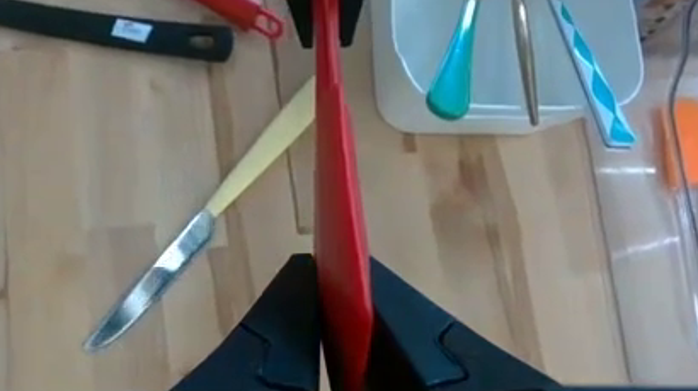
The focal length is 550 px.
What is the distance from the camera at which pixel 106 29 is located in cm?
33.7

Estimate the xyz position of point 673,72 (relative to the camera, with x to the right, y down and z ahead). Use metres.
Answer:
(0.232, -0.089, 0.426)

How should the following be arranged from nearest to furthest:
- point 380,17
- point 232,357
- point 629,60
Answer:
point 232,357 < point 629,60 < point 380,17

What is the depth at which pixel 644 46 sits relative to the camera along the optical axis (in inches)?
16.10

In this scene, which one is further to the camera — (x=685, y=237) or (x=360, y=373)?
(x=685, y=237)

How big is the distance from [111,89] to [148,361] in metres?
0.170

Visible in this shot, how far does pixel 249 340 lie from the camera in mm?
69

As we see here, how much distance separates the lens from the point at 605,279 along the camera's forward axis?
0.387 meters

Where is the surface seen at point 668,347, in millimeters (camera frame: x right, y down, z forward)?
(207, 100, 387)

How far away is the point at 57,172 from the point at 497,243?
0.283 metres

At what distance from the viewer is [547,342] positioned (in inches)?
14.57

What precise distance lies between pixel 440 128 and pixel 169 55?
179mm

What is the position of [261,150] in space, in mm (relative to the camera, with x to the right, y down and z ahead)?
(-56, -28, 345)

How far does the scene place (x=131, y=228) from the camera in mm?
325

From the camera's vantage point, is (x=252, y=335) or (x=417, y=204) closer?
(x=252, y=335)

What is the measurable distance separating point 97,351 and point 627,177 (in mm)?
365

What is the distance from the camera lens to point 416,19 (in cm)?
38.5

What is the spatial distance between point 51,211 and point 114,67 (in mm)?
100

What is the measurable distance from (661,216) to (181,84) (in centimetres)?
33.7

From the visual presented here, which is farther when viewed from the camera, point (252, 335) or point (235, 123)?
point (235, 123)

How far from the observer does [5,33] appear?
329 mm

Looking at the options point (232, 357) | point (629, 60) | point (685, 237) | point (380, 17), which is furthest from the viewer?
point (685, 237)

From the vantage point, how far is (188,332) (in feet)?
1.057
